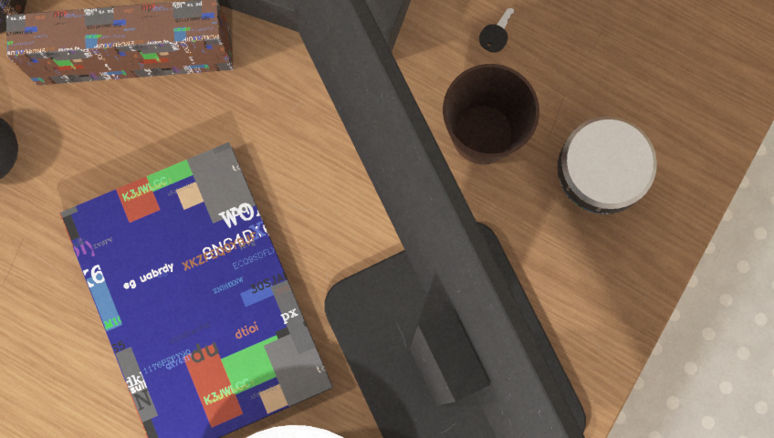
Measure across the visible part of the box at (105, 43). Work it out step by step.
Real size ≈ 19.2 cm
Edge pixels: (7, 51), (230, 33)
Apparent size = √((230 - 7)² + (51 - 33)²) = 224 px
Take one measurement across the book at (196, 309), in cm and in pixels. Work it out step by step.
Real size ≈ 24.0 cm
Edge pixels: (142, 178), (245, 425)
Apparent size = √((245 - 142)² + (425 - 178)²) = 268 px
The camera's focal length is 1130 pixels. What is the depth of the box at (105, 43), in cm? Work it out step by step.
Depth = focal length × real size / apparent size = 1130 × 19.2 / 224 = 96.9 cm
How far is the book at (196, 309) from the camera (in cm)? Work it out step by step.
Depth = focal length × real size / apparent size = 1130 × 24.0 / 268 = 101.2 cm
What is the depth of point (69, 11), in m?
0.972
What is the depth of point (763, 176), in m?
1.718
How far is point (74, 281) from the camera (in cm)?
102.0
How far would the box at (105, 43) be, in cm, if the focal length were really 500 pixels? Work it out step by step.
Depth = focal length × real size / apparent size = 500 × 19.2 / 224 = 42.9 cm
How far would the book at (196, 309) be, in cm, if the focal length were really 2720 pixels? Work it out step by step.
Depth = focal length × real size / apparent size = 2720 × 24.0 / 268 = 243.6 cm
